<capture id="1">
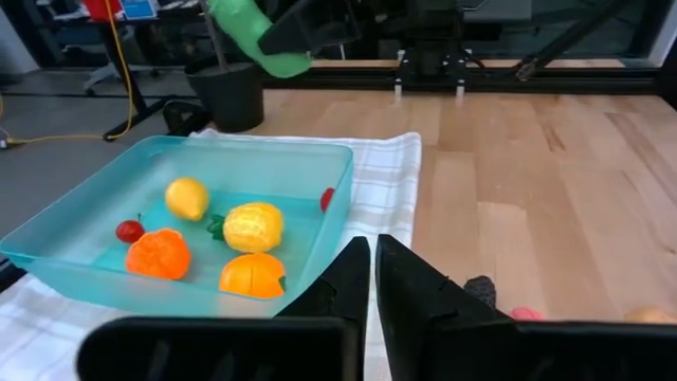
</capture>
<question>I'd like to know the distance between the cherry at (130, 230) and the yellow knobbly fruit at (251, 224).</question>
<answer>14.3 centimetres.</answer>
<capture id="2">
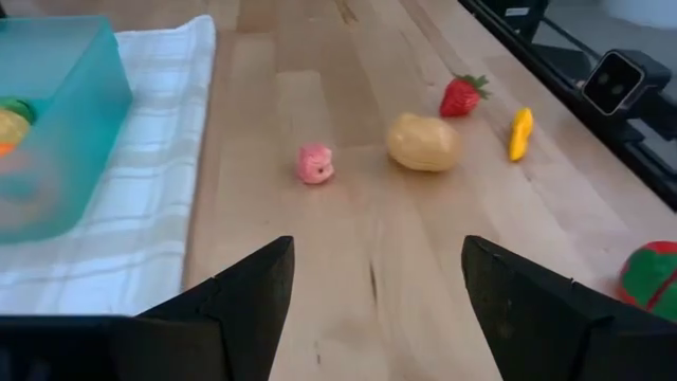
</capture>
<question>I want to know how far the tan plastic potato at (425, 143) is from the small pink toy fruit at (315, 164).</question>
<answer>7.9 centimetres.</answer>
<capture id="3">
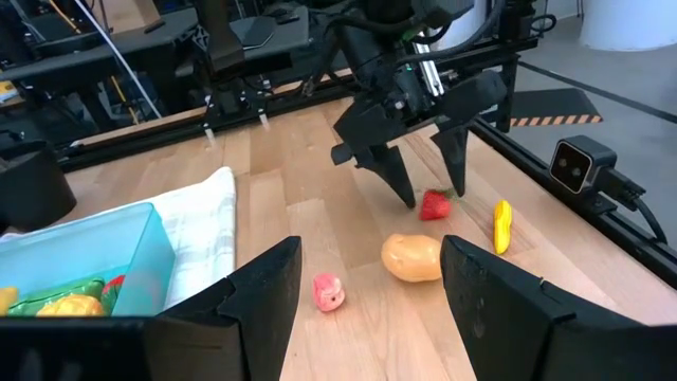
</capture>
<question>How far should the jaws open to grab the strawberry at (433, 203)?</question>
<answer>3.0 centimetres.</answer>
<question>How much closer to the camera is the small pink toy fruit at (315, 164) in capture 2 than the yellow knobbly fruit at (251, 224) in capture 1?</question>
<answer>5.0 centimetres.</answer>
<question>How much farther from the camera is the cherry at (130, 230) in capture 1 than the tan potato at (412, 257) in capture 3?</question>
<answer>5.5 centimetres.</answer>
